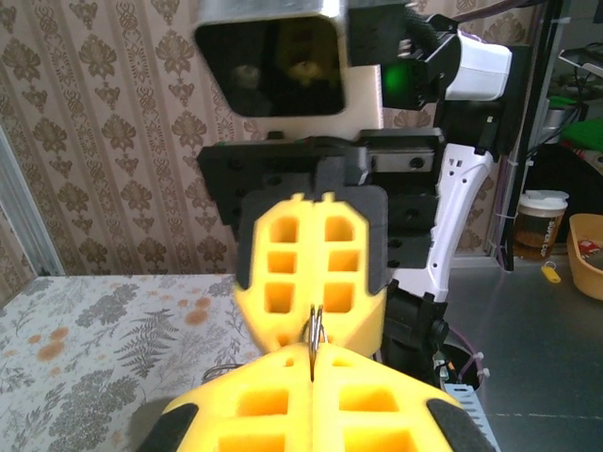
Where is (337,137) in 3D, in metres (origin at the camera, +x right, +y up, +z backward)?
(0.015, 0.039, -0.161)

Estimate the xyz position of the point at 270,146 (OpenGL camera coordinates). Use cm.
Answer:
(-1.4, 3.3, -15.0)

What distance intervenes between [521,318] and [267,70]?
66.8cm

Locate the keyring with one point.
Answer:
(314,331)

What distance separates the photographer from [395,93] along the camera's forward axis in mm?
243

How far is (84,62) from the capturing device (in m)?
0.66

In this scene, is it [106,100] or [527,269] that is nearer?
[106,100]

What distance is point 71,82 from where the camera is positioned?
0.67 meters

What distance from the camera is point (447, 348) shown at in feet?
1.89

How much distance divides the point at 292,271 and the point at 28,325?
2.477 feet

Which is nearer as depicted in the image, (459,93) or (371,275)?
(371,275)

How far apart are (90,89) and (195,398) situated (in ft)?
2.54

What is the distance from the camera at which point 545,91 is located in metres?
0.62

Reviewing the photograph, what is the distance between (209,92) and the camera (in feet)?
2.20

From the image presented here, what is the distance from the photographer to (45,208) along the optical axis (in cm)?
80.3

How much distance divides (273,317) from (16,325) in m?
0.78

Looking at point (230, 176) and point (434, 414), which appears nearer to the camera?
point (434, 414)

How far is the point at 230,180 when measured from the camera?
0.507ft
